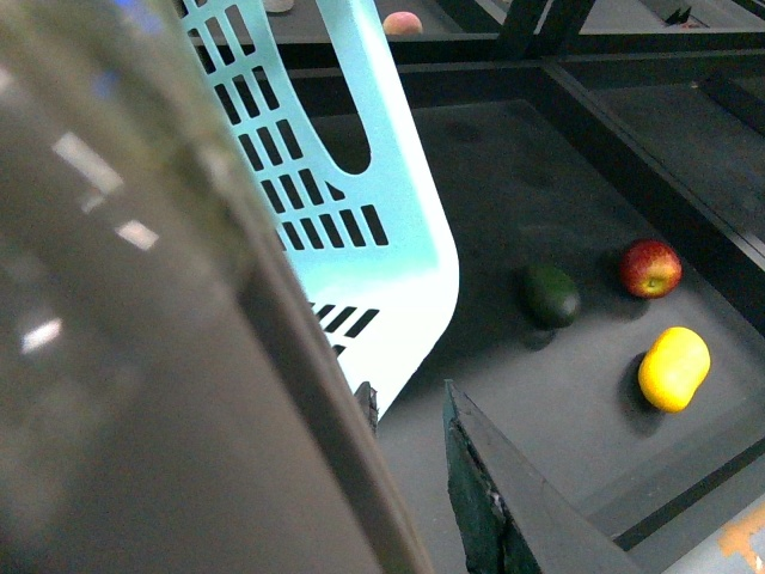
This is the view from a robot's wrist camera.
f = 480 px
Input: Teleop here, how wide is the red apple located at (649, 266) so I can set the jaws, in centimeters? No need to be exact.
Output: Looks like 8 centimeters.
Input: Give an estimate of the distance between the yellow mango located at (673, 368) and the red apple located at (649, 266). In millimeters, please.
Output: Somewhere around 147 millimeters.
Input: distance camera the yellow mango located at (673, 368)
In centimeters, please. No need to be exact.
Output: I'd say 54 centimeters.
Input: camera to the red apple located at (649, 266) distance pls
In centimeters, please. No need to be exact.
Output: The depth is 62 centimeters.
